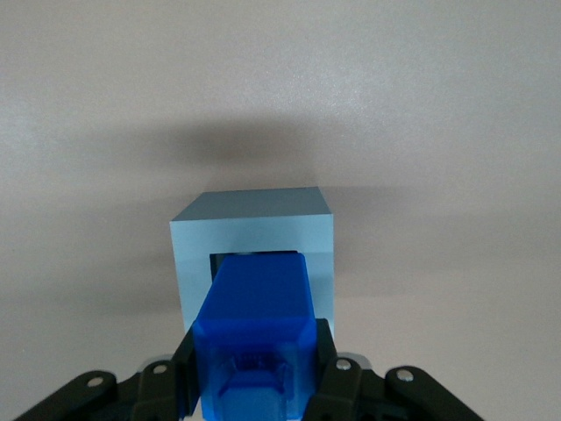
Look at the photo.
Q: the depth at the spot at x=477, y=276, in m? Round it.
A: ~0.28 metres
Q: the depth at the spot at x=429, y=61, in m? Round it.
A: ~0.24 metres
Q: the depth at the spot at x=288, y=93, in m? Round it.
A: ~0.24 metres
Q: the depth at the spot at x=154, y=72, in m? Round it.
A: ~0.24 metres
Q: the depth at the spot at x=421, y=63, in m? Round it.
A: ~0.24 metres
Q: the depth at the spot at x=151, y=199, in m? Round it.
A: ~0.26 metres
